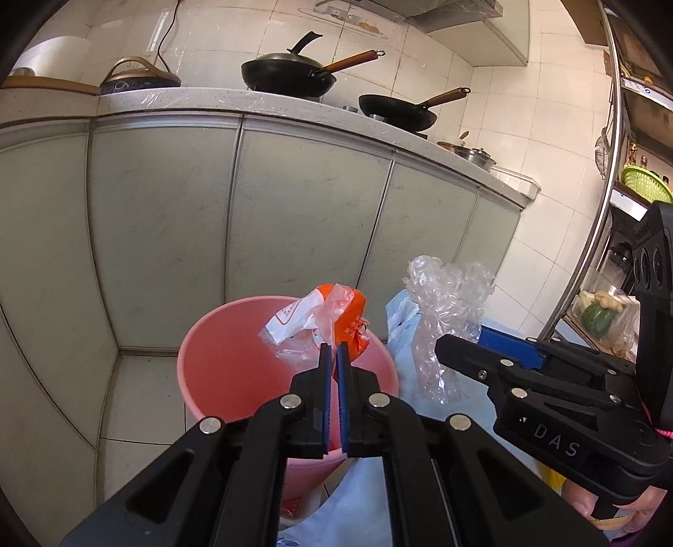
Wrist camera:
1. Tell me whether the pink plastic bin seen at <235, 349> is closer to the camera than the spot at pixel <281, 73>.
Yes
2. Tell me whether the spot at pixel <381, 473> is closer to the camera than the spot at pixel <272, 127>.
Yes
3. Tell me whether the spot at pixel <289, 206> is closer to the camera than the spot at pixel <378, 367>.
No
